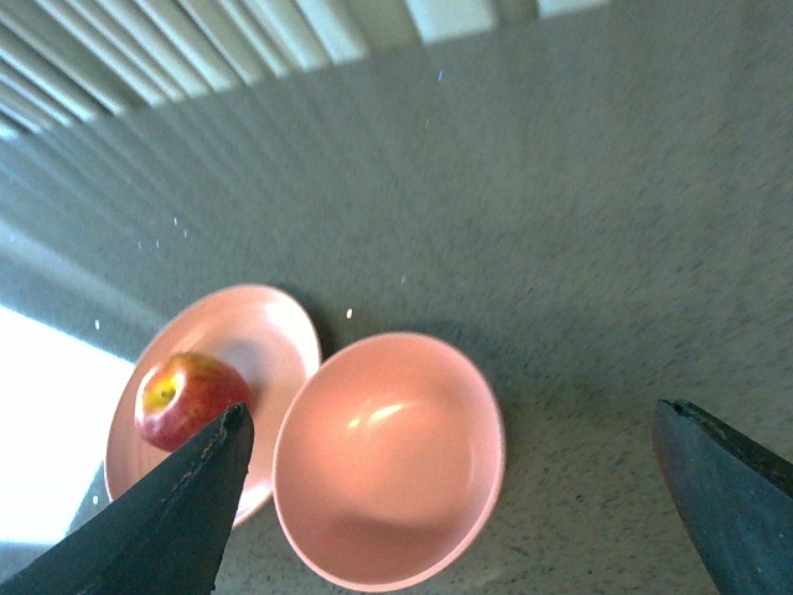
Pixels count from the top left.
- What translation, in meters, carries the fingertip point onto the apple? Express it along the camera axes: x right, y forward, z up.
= (-0.148, 0.234, -0.035)
